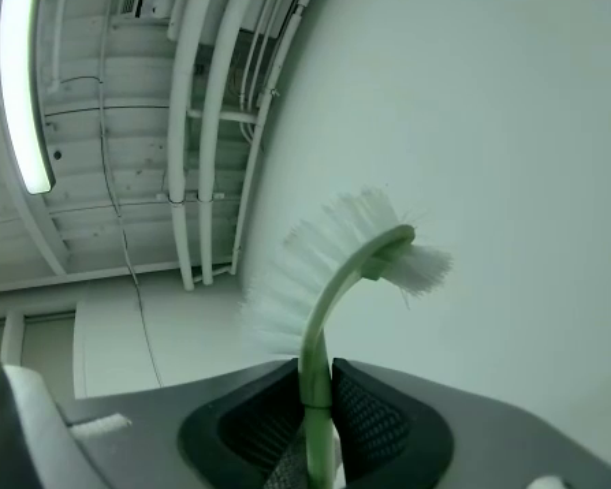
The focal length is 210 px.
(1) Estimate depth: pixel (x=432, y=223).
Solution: ~0.402 m.
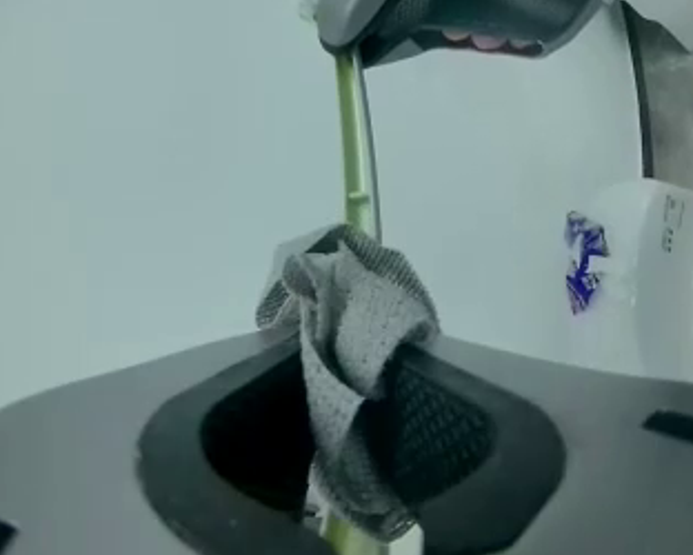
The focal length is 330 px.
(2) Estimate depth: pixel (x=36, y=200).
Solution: ~0.454 m.
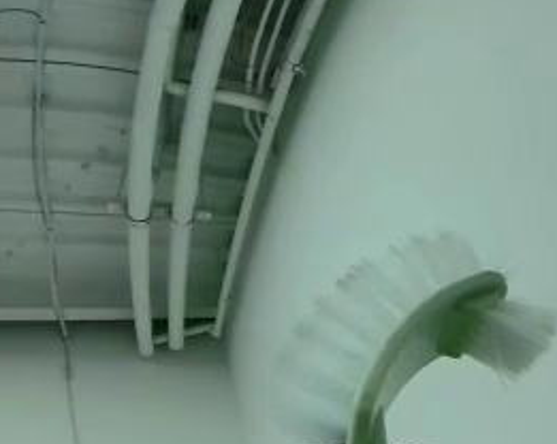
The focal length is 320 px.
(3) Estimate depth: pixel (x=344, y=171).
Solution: ~0.837 m.
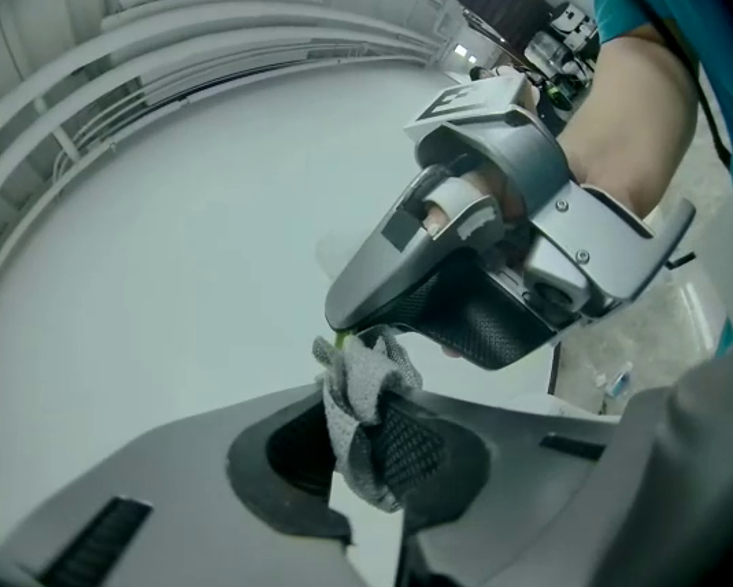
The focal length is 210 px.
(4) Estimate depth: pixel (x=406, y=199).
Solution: ~0.112 m.
